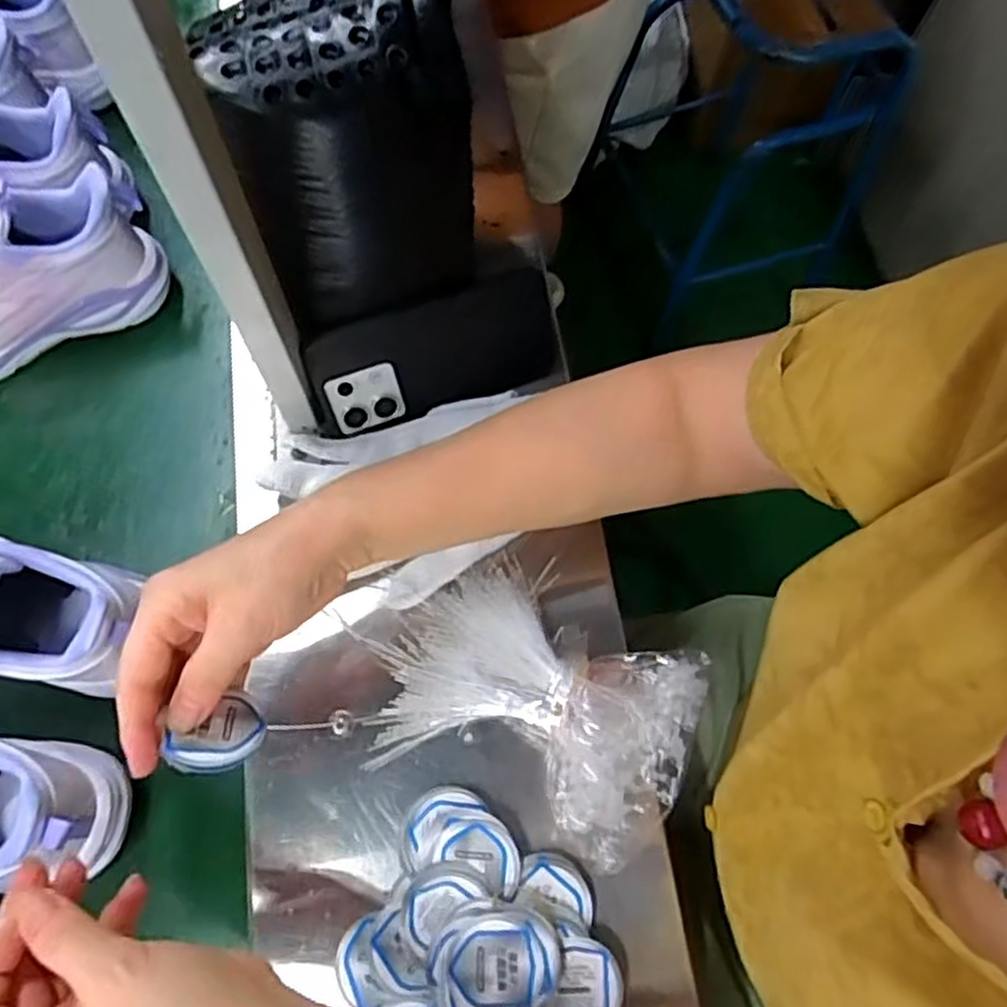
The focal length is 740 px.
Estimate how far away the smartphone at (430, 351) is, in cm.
49.6
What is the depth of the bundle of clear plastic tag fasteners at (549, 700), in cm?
44.0
